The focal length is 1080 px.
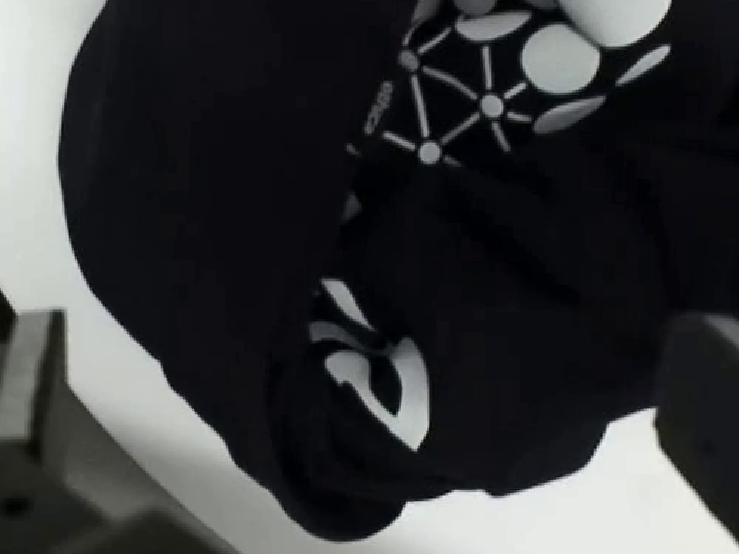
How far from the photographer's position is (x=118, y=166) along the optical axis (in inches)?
12.41

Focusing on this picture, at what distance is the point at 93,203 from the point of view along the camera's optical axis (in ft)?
1.088

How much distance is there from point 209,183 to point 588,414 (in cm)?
11.6

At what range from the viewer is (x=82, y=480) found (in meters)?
0.435

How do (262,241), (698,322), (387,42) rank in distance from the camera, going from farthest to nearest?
(262,241) → (387,42) → (698,322)

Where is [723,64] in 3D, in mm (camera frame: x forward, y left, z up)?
(296, -88, 55)

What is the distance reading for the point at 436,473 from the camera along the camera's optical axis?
0.318 metres

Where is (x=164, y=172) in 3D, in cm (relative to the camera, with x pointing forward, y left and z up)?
(30.4, 5.8, 3.0)

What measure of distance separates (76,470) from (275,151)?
21.5 cm

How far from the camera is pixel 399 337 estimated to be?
30.1 centimetres

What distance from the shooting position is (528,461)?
1.022ft

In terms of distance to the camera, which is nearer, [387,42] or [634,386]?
[387,42]

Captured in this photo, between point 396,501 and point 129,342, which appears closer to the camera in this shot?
point 396,501

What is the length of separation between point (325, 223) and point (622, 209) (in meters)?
0.071

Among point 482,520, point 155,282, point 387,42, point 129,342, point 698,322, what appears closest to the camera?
point 698,322

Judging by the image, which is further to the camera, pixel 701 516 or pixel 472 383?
pixel 701 516

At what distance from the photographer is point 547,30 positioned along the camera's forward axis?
284mm

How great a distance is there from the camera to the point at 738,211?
0.845 feet

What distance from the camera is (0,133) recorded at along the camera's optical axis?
358 millimetres

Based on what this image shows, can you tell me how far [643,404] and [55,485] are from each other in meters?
0.217

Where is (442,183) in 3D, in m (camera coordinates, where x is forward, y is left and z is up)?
(0.298, -0.019, 0.025)

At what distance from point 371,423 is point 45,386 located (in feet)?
0.614

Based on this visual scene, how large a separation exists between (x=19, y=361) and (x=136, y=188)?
183mm
